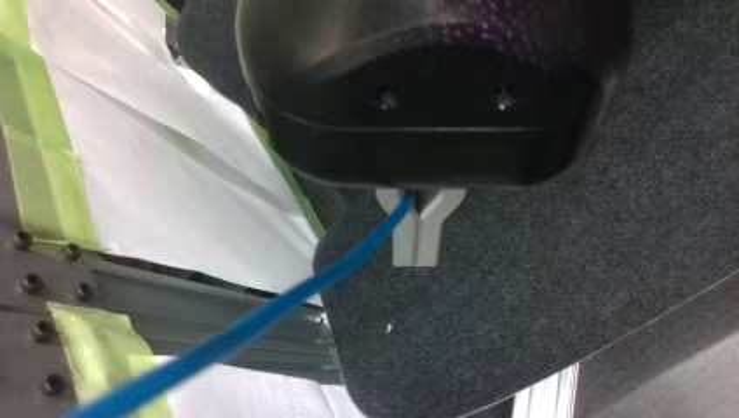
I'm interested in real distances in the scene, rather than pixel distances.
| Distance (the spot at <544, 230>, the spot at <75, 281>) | 399 mm |
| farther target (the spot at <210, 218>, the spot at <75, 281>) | the spot at <210, 218> |
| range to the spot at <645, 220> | 480 mm |
